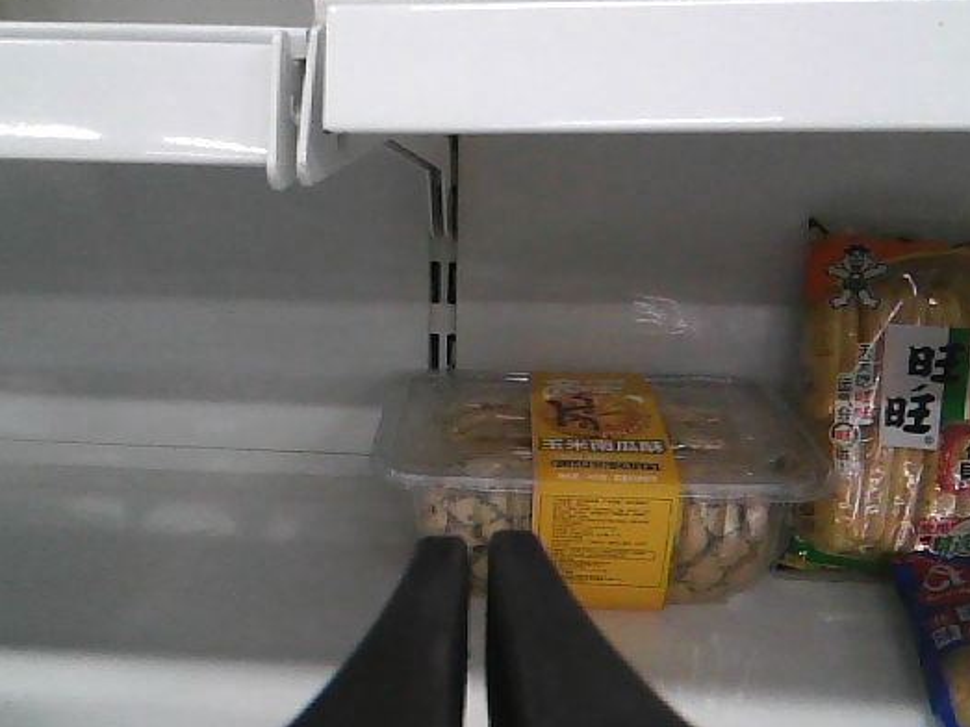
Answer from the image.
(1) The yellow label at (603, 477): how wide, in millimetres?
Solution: Somewhere near 72 millimetres.
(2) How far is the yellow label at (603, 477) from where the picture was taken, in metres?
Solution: Roughly 0.452 metres from the viewpoint.
